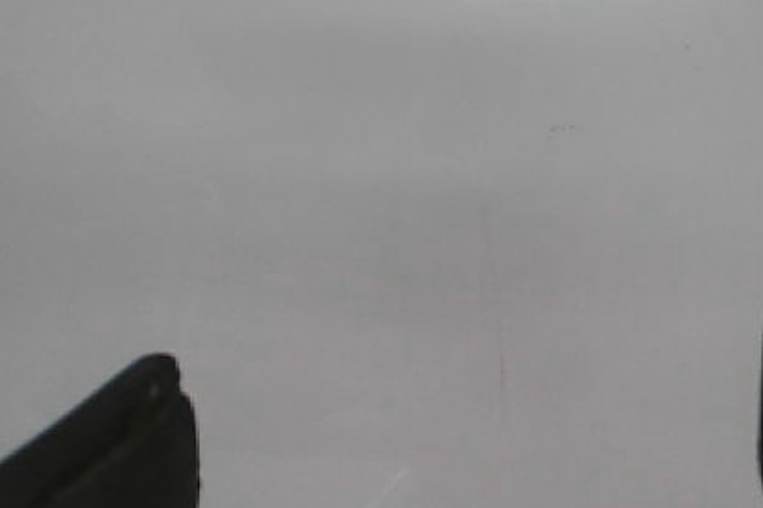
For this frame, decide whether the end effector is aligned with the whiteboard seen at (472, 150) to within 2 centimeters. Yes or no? No
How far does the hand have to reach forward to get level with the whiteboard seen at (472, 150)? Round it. About 0.22 meters
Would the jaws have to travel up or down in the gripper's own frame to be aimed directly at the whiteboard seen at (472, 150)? Down
